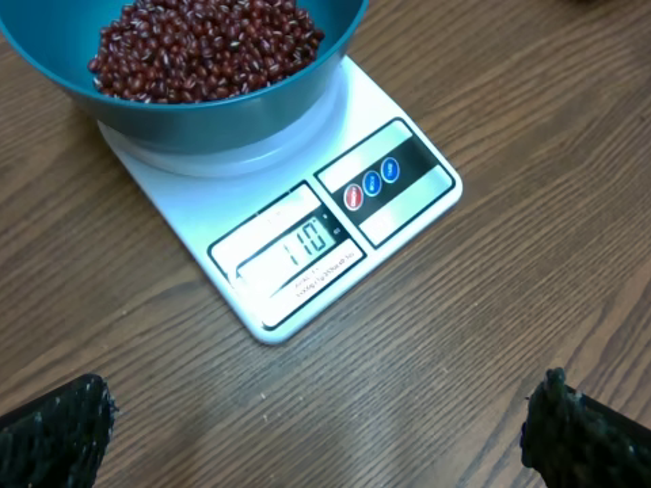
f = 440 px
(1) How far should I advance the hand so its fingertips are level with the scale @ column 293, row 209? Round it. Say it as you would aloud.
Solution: sixteen centimetres
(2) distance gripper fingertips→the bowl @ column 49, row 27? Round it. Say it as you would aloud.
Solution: twenty-two centimetres
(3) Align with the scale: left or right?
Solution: left
